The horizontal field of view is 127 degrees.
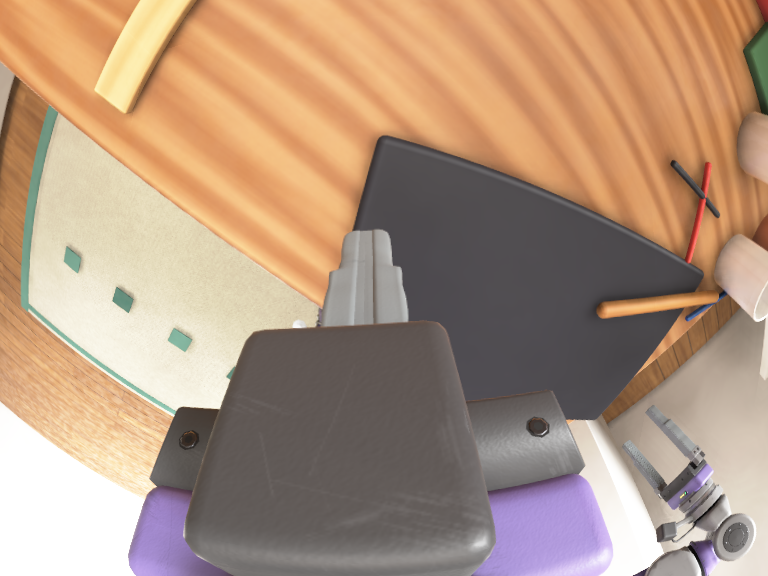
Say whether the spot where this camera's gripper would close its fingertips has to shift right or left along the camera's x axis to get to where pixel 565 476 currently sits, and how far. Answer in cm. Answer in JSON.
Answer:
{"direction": "right", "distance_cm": 3.9}

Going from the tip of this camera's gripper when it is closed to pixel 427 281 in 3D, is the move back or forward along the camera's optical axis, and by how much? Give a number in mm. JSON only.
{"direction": "forward", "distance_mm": 150}

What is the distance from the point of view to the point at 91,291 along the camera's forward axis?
1.185m

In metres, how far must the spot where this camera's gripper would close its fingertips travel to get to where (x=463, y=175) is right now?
0.139

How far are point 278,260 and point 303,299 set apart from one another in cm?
94.7

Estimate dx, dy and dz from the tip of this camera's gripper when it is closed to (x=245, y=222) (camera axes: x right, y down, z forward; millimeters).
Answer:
(-118, -39, 126)

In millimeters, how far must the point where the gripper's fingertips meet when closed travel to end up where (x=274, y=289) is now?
1116

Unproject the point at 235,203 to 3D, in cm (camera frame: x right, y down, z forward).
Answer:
(-13.2, -7.5, 28.3)

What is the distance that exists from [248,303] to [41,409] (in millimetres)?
2701

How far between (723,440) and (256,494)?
2.403 m

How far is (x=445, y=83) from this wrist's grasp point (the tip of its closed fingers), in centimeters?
16.5

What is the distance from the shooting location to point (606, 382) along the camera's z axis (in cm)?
42.0

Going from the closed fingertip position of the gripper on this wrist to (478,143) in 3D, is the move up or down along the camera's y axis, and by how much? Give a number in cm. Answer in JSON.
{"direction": "up", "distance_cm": 9.9}

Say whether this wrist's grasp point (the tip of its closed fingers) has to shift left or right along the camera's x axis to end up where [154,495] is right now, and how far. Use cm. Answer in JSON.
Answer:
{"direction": "left", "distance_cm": 3.3}

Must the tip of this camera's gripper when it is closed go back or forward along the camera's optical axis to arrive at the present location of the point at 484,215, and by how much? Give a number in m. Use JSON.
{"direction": "forward", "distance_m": 0.116}

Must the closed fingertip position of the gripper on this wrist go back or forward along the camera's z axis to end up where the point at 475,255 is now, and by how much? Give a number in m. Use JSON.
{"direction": "forward", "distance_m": 0.136}

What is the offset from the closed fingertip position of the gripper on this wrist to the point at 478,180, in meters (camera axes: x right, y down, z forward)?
(0.085, -0.067, 0.099)

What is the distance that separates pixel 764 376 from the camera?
891mm

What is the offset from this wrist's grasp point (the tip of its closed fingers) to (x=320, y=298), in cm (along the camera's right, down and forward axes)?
(-5.5, 3.1, 17.3)

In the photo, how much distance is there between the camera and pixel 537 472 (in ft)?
0.159
